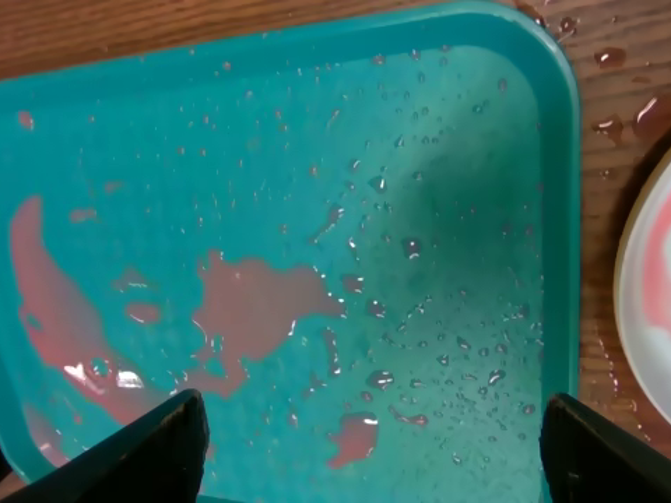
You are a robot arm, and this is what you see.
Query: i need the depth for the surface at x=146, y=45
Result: About 24.7 centimeters
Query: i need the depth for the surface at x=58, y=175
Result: About 29.1 centimeters
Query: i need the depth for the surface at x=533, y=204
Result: About 19.6 centimeters
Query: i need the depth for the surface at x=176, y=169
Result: About 25.9 centimeters
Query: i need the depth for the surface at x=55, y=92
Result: About 27.0 centimeters
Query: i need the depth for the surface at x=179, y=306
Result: About 28.7 centimeters
